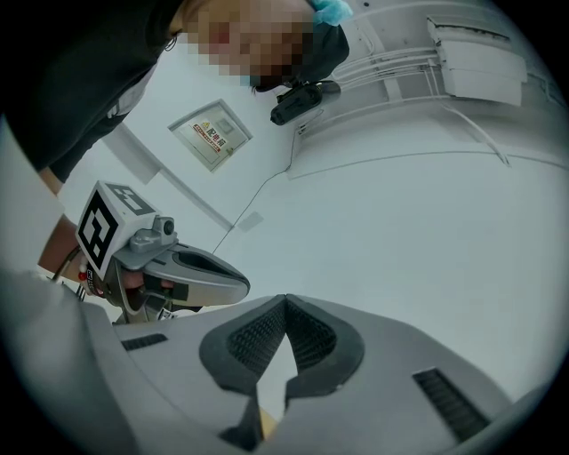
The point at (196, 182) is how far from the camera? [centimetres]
81.0
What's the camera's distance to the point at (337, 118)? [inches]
51.9
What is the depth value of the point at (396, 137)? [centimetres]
75.3
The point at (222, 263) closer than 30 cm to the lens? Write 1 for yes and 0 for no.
1
